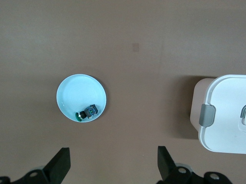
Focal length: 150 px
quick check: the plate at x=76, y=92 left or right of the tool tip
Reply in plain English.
The plate at x=76, y=92 lies to the gripper's left.

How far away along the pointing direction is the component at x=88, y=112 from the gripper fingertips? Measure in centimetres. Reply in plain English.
The forward distance from the fingertips along the gripper's axis to the component at x=88, y=112 is 38.2 centimetres.

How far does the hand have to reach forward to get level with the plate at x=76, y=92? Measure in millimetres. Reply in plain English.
Projected onto the approach axis, the distance from the fingertips to the plate at x=76, y=92 comes to 403 millimetres.

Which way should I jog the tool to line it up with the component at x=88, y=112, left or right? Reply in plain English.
The side of the gripper that the component at x=88, y=112 is on is the left.

